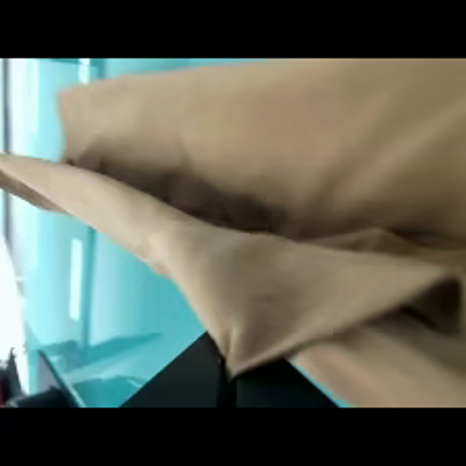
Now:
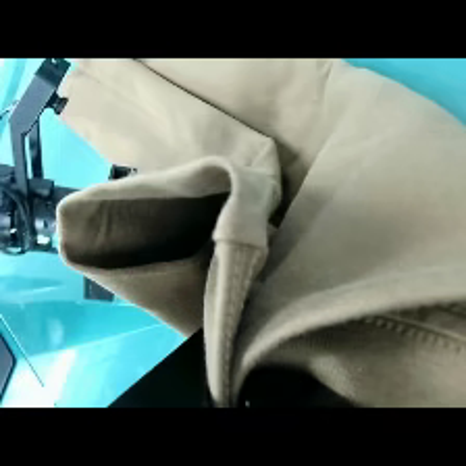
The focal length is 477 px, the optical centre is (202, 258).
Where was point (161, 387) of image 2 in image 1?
on the gripper
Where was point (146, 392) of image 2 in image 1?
on the gripper
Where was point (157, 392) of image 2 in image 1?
on the gripper
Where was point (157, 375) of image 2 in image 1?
on the gripper
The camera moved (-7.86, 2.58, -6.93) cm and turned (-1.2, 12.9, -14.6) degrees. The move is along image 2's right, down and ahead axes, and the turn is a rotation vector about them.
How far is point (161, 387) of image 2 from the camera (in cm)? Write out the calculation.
In image 1: it moves with the camera, so can't triangulate
Depth by eye ≈ 11.3 cm
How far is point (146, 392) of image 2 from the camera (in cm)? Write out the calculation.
In image 1: it moves with the camera, so can't triangulate
Depth by eye ≈ 11.2 cm
